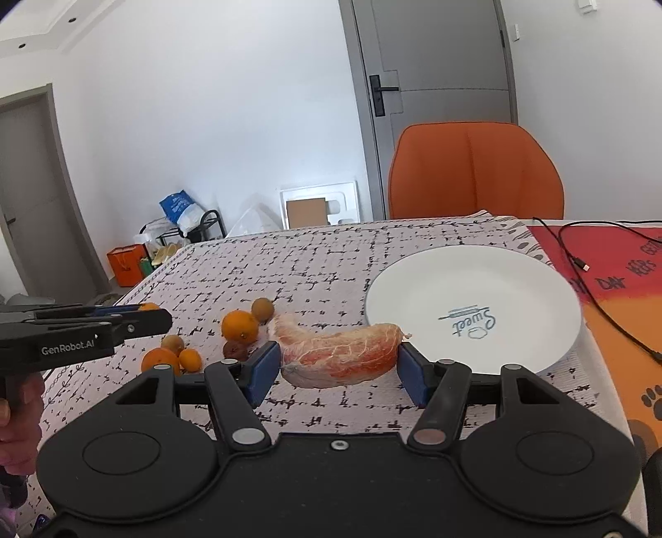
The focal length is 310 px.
Q: Pick the nearer of the spot at pixel (302,183) and the spot at pixel (562,318).
A: the spot at pixel (562,318)
Q: Verify: the spot at pixel (185,412) has smaller depth from the camera than the spot at pixel (560,150).
A: yes
Q: what is distance of the spot at pixel (146,45) to the camera
Answer in mm.
A: 1389 mm
